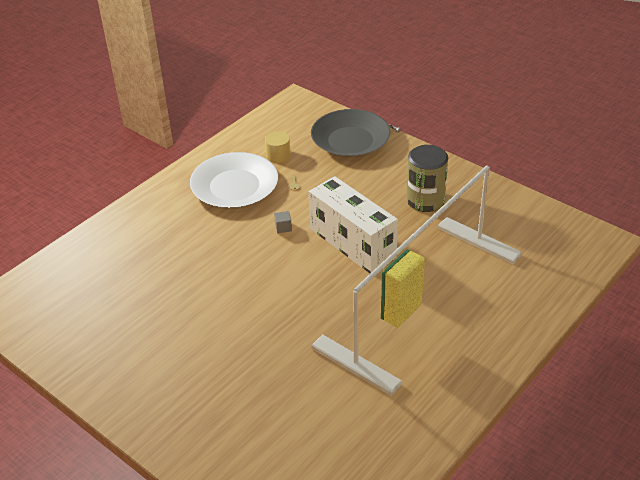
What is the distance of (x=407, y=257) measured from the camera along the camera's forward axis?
1.445 metres

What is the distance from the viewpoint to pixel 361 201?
5.420 feet

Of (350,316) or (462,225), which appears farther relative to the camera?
(462,225)

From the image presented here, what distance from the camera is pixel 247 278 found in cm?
164.9

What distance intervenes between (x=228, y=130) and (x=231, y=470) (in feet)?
2.794

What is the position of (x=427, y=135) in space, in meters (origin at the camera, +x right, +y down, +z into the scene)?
(0.375, -0.364, 3.243)

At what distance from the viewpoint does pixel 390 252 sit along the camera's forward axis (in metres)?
1.654

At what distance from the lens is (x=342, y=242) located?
167.1 cm

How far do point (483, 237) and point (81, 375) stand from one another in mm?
743

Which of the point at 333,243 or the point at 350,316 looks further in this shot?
the point at 333,243

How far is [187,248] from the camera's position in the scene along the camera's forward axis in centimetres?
171.2

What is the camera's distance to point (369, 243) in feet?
5.252

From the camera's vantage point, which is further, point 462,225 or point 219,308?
point 462,225

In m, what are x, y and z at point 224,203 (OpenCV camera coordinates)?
(-0.183, -0.070, 1.784)

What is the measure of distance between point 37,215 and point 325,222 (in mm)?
1589

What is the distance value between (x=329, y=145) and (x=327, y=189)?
26.8 centimetres

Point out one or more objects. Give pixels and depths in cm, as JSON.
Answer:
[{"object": "box", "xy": [352, 223], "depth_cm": 161.3}, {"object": "can", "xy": [426, 178], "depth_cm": 170.9}]

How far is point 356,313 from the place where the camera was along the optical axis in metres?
1.403
